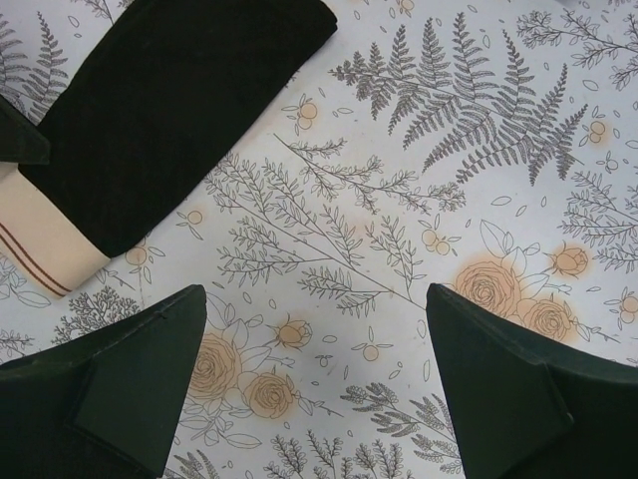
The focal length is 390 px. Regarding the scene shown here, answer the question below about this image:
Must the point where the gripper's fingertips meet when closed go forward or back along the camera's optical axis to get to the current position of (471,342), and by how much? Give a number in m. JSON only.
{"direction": "back", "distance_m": 0.044}

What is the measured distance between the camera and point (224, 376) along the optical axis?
23.1cm

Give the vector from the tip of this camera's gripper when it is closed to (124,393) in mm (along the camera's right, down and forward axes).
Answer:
(-43, 15, -62)

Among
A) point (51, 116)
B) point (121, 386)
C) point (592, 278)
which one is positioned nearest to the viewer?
point (121, 386)

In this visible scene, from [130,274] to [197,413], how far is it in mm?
92

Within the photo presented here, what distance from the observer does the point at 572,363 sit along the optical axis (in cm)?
7.5

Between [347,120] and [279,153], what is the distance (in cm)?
4.6

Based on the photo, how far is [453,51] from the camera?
0.784ft

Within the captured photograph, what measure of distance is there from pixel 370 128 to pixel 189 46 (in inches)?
4.43

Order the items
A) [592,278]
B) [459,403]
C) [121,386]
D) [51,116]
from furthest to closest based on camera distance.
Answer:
[592,278] > [51,116] > [459,403] > [121,386]

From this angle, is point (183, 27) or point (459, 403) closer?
point (459, 403)

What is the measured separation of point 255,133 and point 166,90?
0.177ft

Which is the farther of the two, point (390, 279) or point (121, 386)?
point (390, 279)

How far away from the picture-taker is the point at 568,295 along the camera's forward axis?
0.23 metres

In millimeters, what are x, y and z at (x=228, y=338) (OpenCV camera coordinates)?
(-54, 56, 232)

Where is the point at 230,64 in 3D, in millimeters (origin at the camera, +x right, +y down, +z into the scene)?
(-50, -100, 218)

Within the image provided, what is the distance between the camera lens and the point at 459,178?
0.775ft

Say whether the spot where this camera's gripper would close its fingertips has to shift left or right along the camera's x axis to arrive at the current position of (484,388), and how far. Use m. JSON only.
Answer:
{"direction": "right", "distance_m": 0.043}

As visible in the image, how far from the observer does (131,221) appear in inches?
8.75

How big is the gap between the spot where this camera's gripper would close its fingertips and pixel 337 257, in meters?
0.09

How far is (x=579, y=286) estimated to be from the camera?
23.4 centimetres

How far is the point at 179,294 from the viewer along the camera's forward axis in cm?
12.8

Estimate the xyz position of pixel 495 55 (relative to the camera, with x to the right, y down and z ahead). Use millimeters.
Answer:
(109, -116, 239)

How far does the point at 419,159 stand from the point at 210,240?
0.13m

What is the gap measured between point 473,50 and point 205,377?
0.840 ft

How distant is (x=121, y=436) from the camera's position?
0.282 ft

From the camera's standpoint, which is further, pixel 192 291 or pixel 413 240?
pixel 413 240
